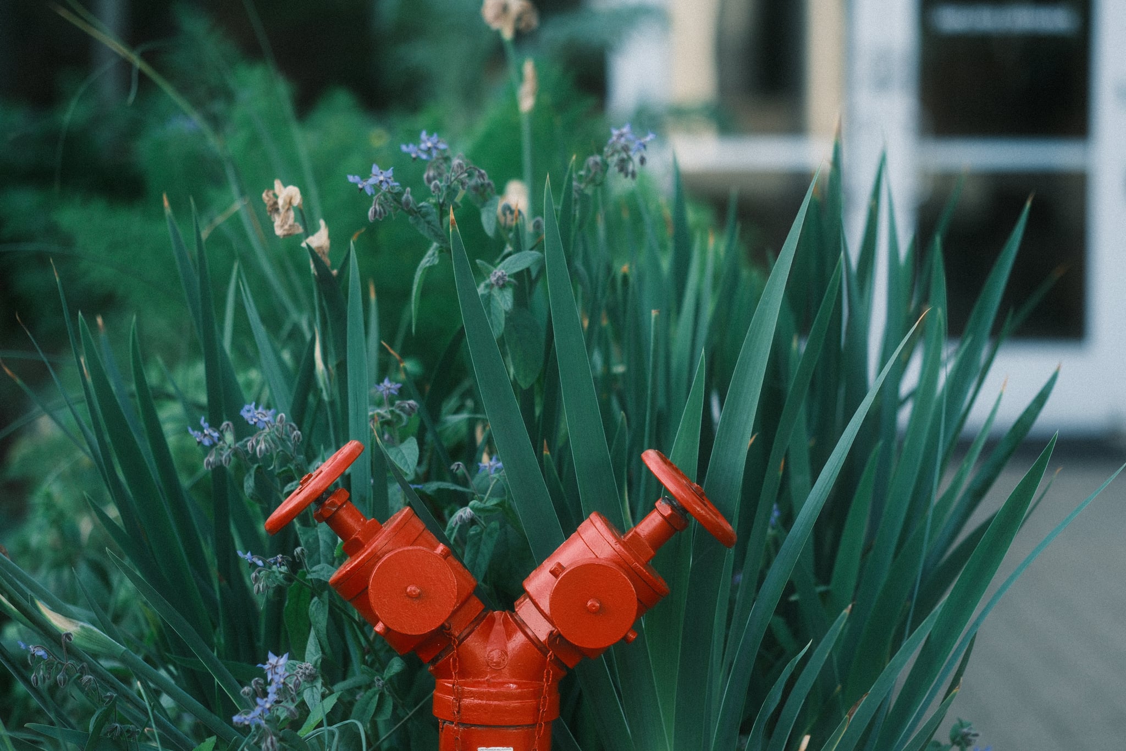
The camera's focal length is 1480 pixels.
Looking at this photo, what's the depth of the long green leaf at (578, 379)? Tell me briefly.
The long green leaf at (578, 379) has a depth from the camera of 1497 mm.
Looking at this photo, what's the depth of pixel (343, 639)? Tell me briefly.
Pixel (343, 639) has a depth from the camera of 1696 mm.
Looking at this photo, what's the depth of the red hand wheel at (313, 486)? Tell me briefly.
The red hand wheel at (313, 486) has a depth from the camera of 1432 mm.
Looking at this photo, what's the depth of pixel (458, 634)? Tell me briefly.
Pixel (458, 634) has a depth from the camera of 1504 mm.
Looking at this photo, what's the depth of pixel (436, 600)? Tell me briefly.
Pixel (436, 600) has a depth from the camera of 1463 mm.
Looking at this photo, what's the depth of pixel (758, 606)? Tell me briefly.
Pixel (758, 606) has a depth from the camera of 1528 mm.
